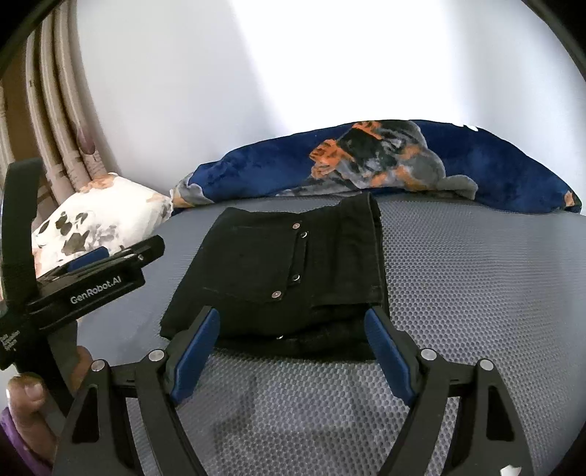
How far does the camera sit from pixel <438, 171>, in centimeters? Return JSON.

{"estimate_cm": 29.0}

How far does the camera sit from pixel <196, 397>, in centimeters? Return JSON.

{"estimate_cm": 18.1}

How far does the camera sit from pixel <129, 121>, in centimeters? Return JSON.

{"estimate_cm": 52.4}

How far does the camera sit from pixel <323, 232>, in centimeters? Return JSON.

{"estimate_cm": 26.2}

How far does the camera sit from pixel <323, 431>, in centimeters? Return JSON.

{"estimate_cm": 14.0}

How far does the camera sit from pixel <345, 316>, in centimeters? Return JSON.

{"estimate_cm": 17.5}

